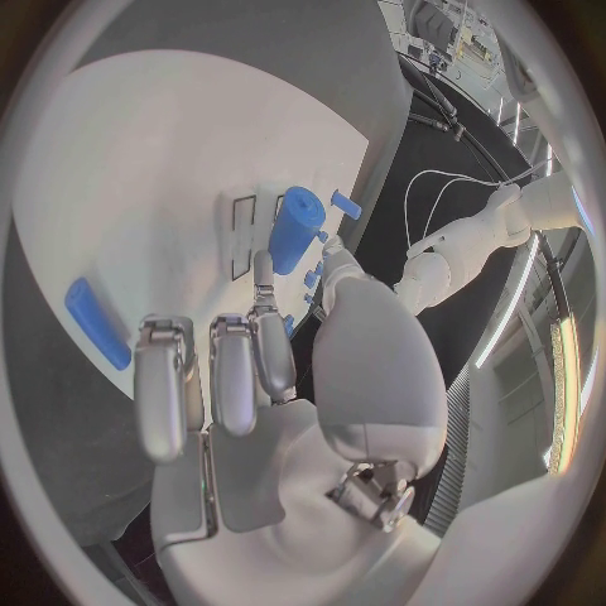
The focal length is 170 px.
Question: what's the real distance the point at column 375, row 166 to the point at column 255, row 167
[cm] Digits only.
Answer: 37.8

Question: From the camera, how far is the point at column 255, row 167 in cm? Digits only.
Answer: 10.2

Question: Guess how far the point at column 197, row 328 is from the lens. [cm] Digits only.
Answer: 13.7

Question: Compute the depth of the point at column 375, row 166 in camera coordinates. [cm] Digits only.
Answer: 34.3

